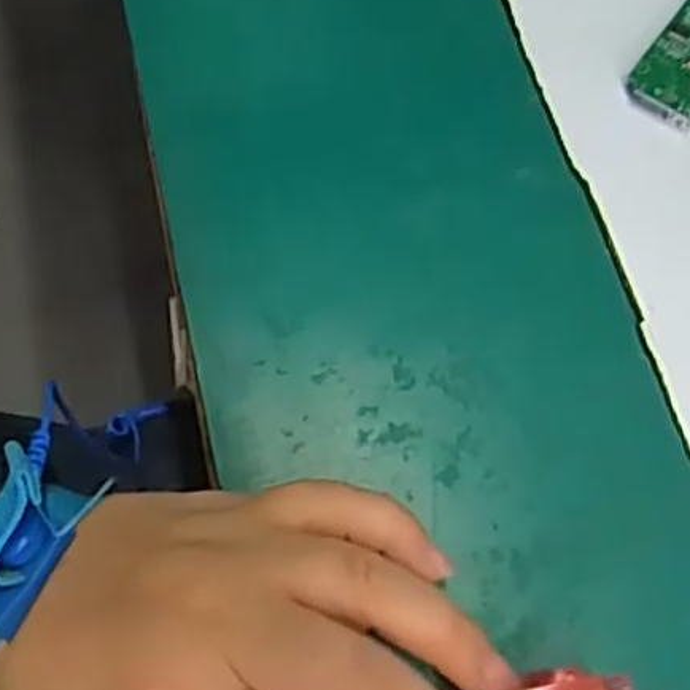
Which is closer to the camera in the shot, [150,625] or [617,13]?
[150,625]

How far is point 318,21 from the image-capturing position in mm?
394

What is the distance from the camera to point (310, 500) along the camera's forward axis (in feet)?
0.81

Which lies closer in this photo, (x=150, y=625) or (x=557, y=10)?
(x=150, y=625)

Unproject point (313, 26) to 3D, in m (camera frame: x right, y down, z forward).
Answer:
(-0.013, -0.129, 0.396)

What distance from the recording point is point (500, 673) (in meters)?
0.23

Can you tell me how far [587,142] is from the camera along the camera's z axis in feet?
1.02

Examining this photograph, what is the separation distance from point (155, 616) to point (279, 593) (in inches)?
1.09

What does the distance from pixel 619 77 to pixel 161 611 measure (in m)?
0.22

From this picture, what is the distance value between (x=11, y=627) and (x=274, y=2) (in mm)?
258

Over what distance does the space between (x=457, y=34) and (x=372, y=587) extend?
259 mm

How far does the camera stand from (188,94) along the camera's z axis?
0.42m

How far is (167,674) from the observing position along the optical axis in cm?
21.1

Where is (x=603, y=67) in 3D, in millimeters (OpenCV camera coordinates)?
(84, -90, 317)

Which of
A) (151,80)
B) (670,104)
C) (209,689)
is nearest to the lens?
(209,689)

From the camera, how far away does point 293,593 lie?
0.723 ft

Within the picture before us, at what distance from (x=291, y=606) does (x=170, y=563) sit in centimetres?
3.1

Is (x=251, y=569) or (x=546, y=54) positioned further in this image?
(x=546, y=54)

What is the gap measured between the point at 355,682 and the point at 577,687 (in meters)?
0.05

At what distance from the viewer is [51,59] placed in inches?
47.06

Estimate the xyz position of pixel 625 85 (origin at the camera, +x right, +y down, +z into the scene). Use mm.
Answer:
(90, -83, 314)

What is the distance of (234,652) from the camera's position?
0.21 metres

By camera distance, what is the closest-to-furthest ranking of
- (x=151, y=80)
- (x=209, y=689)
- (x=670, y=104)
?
1. (x=209, y=689)
2. (x=670, y=104)
3. (x=151, y=80)
